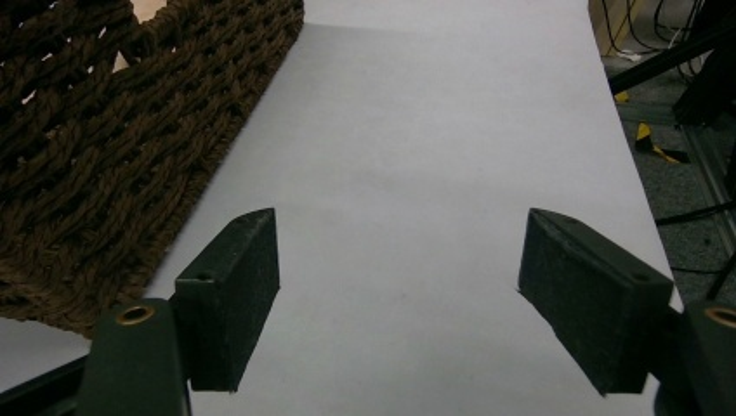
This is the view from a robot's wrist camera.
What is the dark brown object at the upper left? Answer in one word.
Basket
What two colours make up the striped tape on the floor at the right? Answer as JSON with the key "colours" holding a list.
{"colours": ["yellow", "black"]}
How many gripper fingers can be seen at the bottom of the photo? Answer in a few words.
Two gripper fingers
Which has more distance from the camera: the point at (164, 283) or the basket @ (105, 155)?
the point at (164, 283)
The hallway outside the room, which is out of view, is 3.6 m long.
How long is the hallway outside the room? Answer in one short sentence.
The hallway is 3.6 m long.
